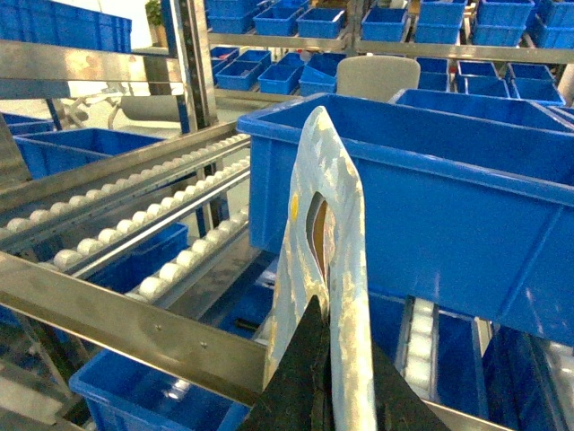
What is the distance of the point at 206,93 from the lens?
109.4 cm

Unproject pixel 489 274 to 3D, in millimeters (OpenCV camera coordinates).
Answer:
(211, 57, 384)

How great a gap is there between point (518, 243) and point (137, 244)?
0.529 m

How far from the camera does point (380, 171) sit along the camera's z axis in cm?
37.6

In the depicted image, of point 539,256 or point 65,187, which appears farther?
point 65,187

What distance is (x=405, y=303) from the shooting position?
1.597 ft

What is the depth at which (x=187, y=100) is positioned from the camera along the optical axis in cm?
109.5

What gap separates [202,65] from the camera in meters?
1.027

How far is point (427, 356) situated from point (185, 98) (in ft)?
3.305

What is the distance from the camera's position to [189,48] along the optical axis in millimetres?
995

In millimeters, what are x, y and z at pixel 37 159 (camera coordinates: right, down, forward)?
(-902, -220, 1250)

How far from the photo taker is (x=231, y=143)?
1.114 m

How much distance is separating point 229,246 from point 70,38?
81.5cm

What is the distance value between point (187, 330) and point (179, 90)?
89.3cm

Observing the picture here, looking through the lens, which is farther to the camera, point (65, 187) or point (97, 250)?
point (65, 187)

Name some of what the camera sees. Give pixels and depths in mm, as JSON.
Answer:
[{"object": "flowered bag", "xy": [318, 270], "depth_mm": 108}]

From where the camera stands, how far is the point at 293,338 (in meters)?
0.077

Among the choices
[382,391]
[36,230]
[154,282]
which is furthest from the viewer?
[36,230]
